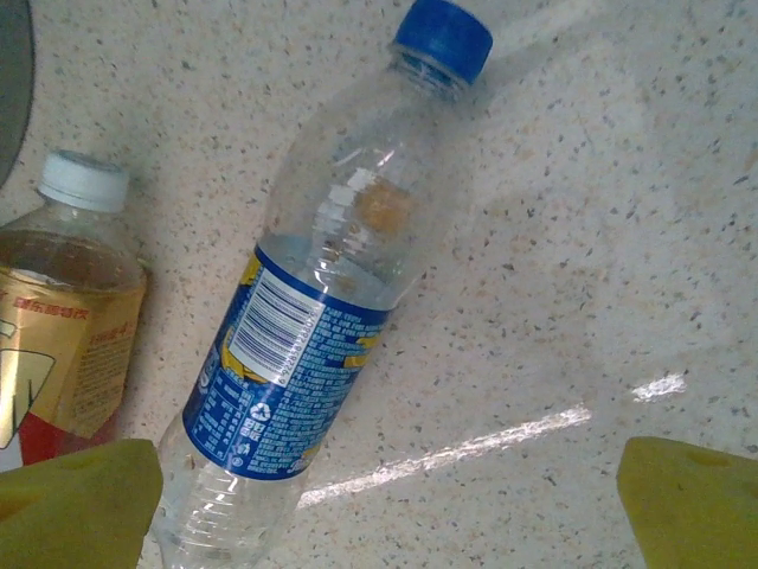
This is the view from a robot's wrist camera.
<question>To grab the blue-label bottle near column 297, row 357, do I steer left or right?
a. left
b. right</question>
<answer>a. left</answer>
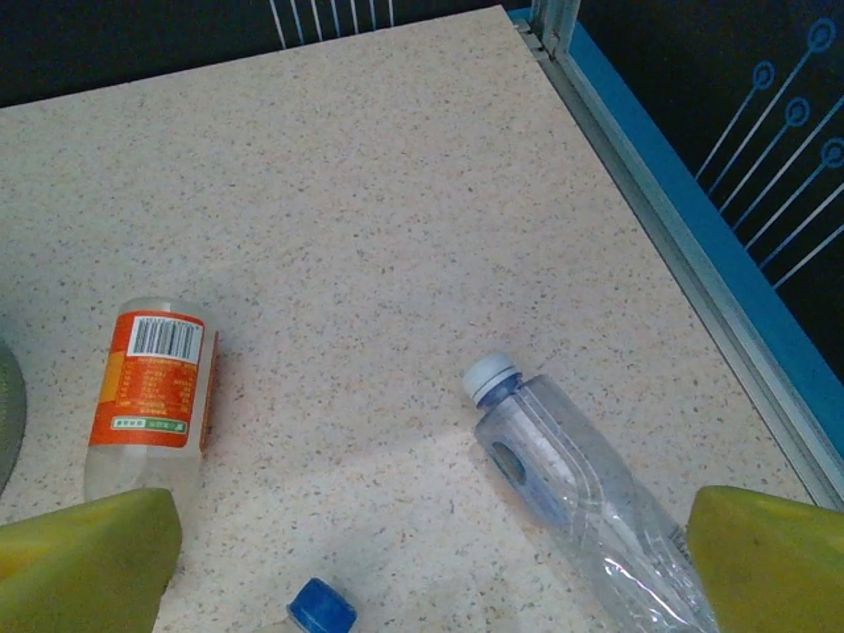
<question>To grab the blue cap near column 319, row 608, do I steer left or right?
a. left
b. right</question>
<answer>a. left</answer>
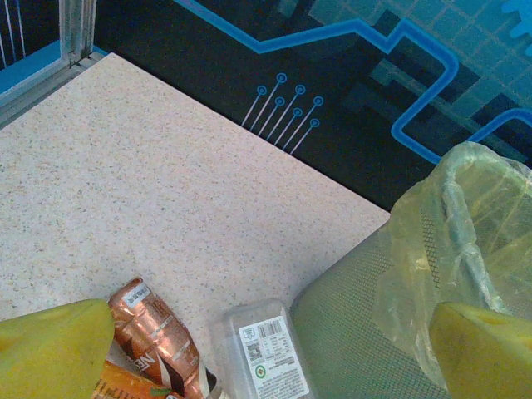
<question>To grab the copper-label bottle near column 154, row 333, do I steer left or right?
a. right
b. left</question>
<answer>b. left</answer>
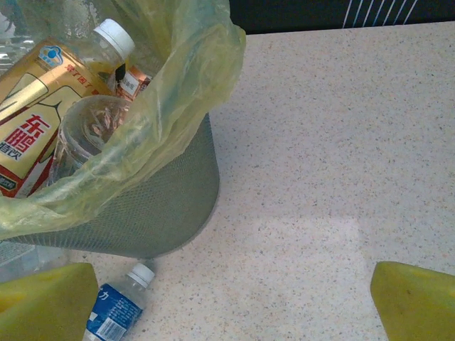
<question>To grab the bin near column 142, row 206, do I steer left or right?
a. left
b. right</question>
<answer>a. left</answer>
